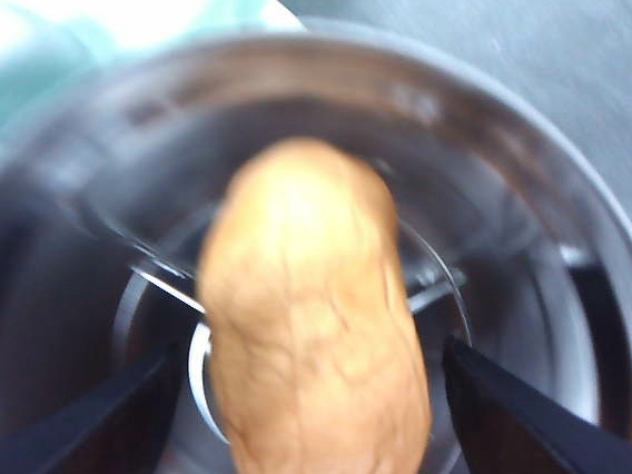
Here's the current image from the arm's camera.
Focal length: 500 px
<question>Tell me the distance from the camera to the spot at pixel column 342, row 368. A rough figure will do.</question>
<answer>9 cm</answer>
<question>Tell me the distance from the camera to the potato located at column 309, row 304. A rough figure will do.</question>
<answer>9 cm</answer>
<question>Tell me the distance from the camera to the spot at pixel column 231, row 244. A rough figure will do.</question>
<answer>10 cm</answer>
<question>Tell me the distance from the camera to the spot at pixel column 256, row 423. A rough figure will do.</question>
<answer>9 cm</answer>
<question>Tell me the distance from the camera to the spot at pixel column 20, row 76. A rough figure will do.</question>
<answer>13 cm</answer>
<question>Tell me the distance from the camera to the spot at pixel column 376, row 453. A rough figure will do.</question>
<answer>9 cm</answer>
